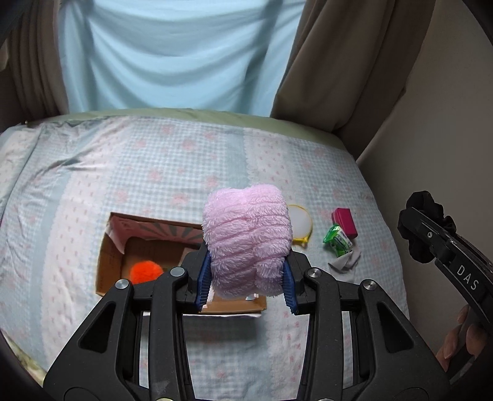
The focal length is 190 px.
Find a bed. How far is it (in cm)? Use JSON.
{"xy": [154, 173], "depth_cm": 52.0}
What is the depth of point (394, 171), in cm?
72.2
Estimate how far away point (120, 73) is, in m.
0.695
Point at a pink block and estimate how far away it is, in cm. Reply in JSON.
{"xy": [345, 222], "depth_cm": 52.3}
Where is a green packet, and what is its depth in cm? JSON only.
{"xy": [337, 241], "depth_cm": 47.5}
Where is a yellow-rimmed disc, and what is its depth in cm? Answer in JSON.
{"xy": [300, 222], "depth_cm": 51.9}
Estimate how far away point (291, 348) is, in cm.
31.8
